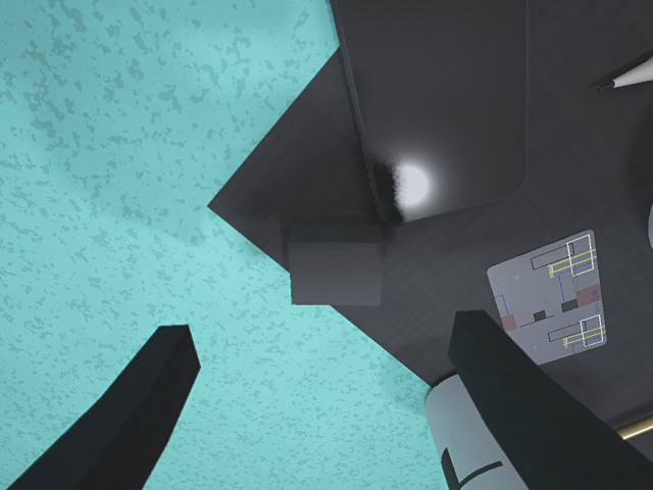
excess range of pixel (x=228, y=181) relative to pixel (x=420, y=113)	2 cm.
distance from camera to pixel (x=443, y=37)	11 cm.
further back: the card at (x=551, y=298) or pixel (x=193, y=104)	The card at (x=551, y=298).
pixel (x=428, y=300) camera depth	17 cm.
